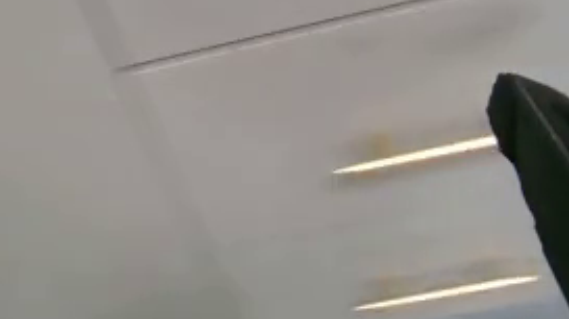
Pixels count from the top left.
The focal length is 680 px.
Q: I'd like the distance from the camera to the spot at (15, 157).
A: about 457 millimeters
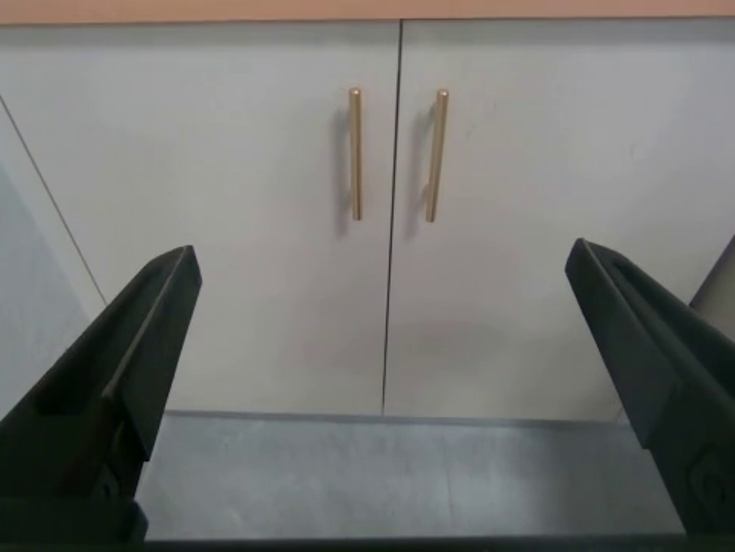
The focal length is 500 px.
Q: I'd like the distance from the camera to the spot at (25, 358).
A: about 574 millimeters
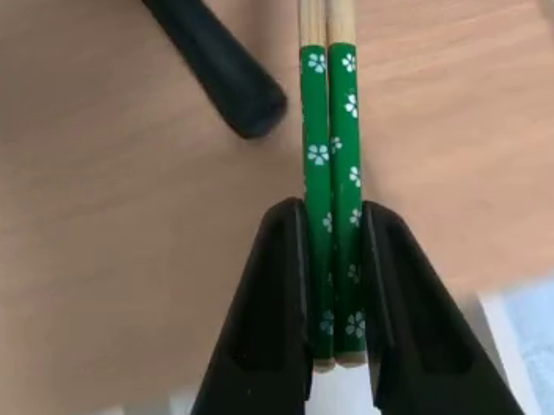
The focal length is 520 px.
Q: I'd like the distance from the camera to the spot at (66, 159).
A: about 194 millimeters
